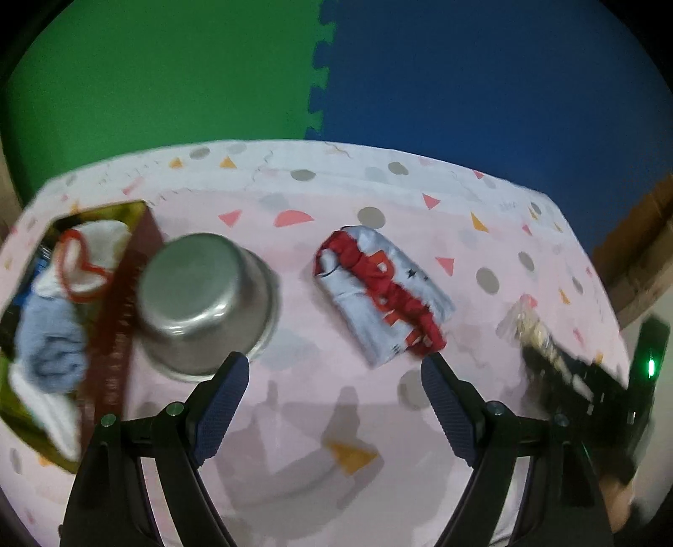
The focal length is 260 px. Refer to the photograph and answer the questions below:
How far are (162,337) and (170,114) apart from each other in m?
0.365

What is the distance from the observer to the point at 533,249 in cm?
30.5

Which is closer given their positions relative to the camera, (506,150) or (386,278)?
(386,278)

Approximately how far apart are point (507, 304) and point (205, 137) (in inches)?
18.86

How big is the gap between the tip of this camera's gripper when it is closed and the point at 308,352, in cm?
5.9

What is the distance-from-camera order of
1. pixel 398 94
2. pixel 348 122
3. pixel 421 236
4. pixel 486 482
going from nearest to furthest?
1. pixel 486 482
2. pixel 421 236
3. pixel 398 94
4. pixel 348 122

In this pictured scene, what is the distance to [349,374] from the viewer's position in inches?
7.06

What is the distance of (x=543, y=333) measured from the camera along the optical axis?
197 mm

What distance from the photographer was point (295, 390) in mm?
168

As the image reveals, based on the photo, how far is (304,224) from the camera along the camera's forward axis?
0.253m

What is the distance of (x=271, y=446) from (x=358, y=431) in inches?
2.34

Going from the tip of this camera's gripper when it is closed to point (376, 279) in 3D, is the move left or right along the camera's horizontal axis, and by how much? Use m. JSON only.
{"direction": "right", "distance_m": 0.031}

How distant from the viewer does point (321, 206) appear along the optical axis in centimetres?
27.1

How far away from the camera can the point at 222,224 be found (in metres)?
0.240

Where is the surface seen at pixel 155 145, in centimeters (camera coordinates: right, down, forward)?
(-30.5, -23.8, 31.3)

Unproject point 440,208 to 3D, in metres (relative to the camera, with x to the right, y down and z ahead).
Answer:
(0.136, -0.101, 0.306)

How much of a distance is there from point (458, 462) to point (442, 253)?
20.5 centimetres

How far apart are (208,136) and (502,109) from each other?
48.9 centimetres

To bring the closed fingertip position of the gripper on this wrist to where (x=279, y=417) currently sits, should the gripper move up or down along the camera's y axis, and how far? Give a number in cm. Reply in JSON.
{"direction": "down", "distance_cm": 5.3}

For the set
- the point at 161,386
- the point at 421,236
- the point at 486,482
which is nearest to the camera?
the point at 486,482

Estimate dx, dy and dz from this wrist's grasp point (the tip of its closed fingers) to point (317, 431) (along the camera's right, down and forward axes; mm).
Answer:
(-12, 62, 24)

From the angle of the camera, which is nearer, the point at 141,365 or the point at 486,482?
the point at 486,482

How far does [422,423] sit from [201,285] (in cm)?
18.4

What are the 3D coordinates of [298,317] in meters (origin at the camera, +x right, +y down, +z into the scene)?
(-0.029, 0.024, 0.199)

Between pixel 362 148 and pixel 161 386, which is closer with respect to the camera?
pixel 161 386

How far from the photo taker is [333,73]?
0.275m

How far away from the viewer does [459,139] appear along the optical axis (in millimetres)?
352
